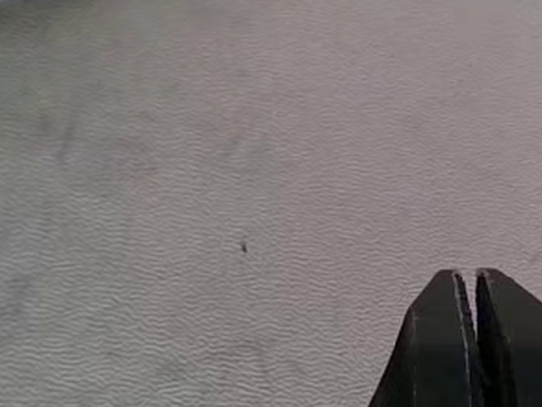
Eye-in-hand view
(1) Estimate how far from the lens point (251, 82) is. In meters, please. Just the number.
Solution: 0.180
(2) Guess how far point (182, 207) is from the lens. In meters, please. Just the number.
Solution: 0.166
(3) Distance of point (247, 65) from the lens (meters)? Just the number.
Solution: 0.182
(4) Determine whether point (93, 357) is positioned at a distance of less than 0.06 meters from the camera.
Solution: No.
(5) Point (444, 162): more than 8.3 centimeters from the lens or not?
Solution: Yes.
